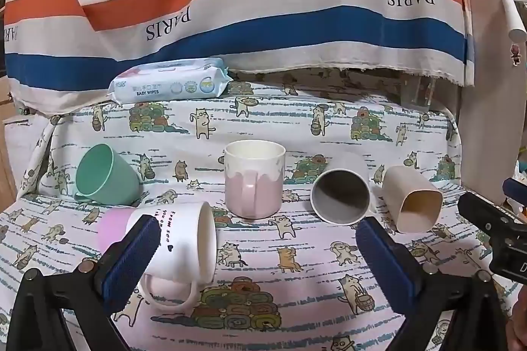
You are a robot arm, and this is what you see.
Query: Is the green cup at (94, 174) closest to the left or right edge of the photo?
1: left
2: right
Result: 1: left
Query: To tow the white-and-pink mug at (254, 164) farther from the green cup at (94, 174), which way should the robot drag it, left or right?
1: left
2: right
Result: 2: right
